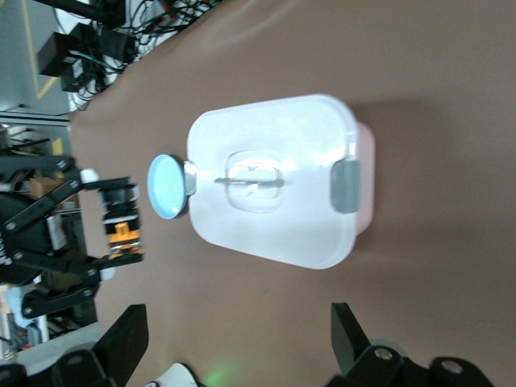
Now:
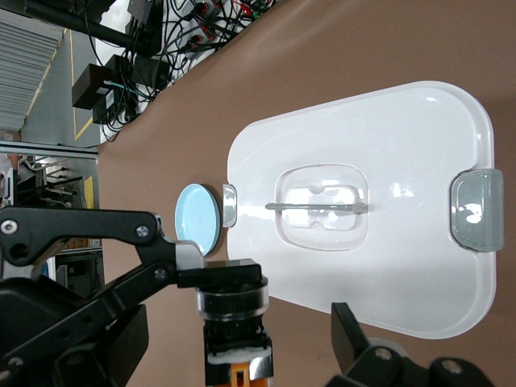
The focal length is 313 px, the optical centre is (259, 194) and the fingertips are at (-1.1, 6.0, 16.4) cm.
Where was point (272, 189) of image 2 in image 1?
[221, 166]
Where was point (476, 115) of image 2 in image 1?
[346, 123]
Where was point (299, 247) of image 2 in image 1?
[240, 210]
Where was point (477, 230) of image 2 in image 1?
[342, 200]
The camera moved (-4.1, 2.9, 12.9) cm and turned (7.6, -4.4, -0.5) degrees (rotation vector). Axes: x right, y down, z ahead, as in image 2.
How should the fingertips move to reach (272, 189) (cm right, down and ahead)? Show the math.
In image 1: (221, 166)
Lens distortion: small
With the camera's turn undone = (221, 166) rotated by (-7.6, 4.4, 0.5) degrees = (245, 207)
Shift in x = 245 - 272 = -27 px
Pixels from centre = 245 - 259 = -14 px
Depth = (focal length × move right - pixels from centre × move ahead) / shift = (313 × (-4.1) - (-14) × 12.9) / (-27) = (-1283.3 - (-180.6)) / (-27) = -1102.7 / (-27) = 40.8 cm
Right of the camera = (x - centre x) × depth / focal length = (272 - 259) × 40.8 / 313 = 1.7 cm
Down from the camera = (y - centre y) × depth / focal length = (189 - 194) × 40.8 / 313 = -0.7 cm
Offset = (right, down, depth) - fingertips = (1.7, -0.7, 40.8) - (-1.1, 6.0, 16.4) = (2.8, -6.7, 24.4) cm
If I closed now, would that point be between the fingertips? no
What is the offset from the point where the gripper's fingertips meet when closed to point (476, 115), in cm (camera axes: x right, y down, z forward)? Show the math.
In image 1: (346, 123)
Lens distortion: small
With the camera's turn undone = (346, 123) rotated by (-7.6, 4.4, 0.5) degrees = (371, 165)
Shift in x = 371 - 476 = -105 px
Pixels from centre = 371 - 259 = 112 px
Depth = (focal length × move right - pixels from centre × move ahead) / shift = (313 × (-4.1) - 112 × 12.9) / (-105) = (-1283.3 - 1444.8) / (-105) = -2728.1 / (-105) = 26.0 cm
Right of the camera ≈ 18.3 cm
Down from the camera ≈ -6.6 cm
Offset = (right, down, depth) - fingertips = (18.3, -6.6, 26.0) - (-1.1, 6.0, 16.4) = (19.4, -12.6, 9.6) cm
If I closed now, would that point be between the fingertips? no
